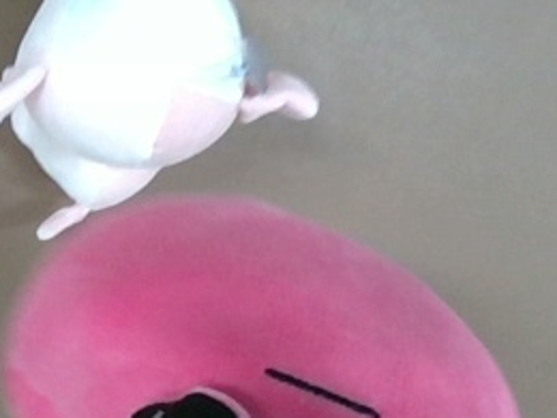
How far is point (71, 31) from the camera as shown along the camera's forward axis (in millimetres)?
359

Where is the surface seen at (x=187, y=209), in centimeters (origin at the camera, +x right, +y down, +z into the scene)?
(-2.9, 0.0, 27.0)

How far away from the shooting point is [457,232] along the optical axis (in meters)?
0.641

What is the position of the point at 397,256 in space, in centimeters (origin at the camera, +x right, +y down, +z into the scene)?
(8.9, 3.6, 62.5)

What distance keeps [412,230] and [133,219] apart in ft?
1.259

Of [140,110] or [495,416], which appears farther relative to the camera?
[140,110]

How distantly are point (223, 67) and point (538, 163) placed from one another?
36.1cm

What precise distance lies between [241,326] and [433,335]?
5.8 centimetres

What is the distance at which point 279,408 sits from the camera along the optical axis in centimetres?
22.8

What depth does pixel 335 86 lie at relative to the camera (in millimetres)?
577

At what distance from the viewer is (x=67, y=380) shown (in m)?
0.254

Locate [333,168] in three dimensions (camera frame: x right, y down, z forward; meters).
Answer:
(0.038, -0.027, 0.590)

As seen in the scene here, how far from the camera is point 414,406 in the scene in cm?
23.1

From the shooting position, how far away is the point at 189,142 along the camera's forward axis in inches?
15.08

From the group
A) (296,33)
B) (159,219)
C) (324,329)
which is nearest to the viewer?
(324,329)

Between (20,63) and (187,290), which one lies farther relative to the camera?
(20,63)

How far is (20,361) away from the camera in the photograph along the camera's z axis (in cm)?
26.8

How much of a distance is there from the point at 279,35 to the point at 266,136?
0.065m

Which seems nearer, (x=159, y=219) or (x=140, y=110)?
(x=159, y=219)

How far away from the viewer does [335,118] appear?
0.582 metres

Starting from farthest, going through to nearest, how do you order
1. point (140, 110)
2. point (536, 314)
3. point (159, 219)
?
1. point (536, 314)
2. point (140, 110)
3. point (159, 219)

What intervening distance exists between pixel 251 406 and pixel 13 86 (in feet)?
0.655
